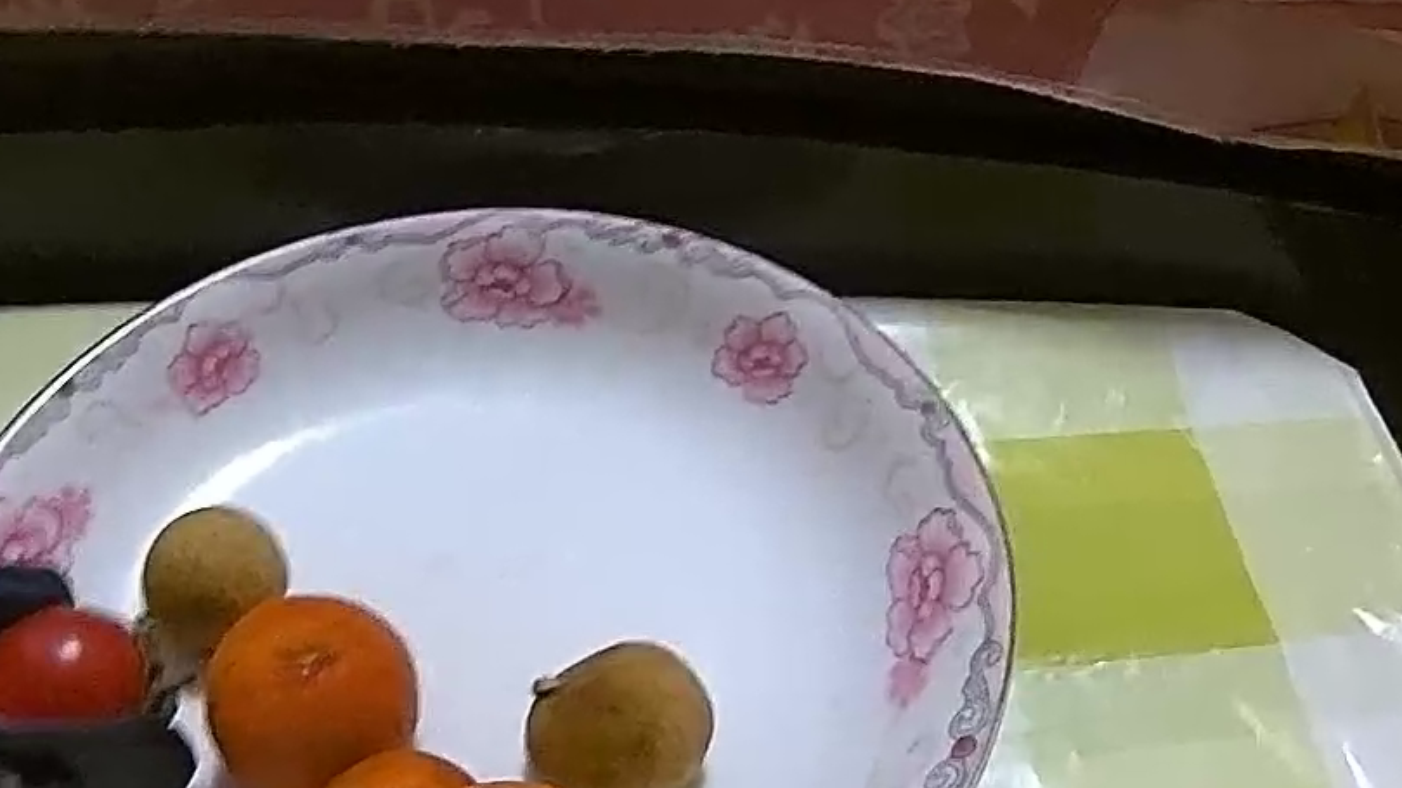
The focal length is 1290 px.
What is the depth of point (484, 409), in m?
0.26
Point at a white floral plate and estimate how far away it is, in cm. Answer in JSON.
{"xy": [531, 435], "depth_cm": 25.2}
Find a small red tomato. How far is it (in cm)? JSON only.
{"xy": [68, 662], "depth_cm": 18.6}
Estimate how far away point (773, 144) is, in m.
0.26
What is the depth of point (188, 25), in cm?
26.5
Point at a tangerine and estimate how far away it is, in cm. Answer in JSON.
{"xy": [309, 684], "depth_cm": 18.7}
